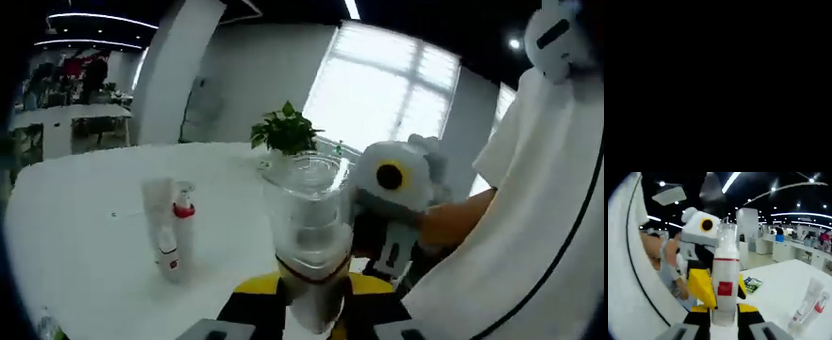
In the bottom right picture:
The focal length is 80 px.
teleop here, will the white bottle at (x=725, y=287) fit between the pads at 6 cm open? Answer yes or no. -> yes
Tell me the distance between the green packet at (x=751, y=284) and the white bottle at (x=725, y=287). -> around 439 mm
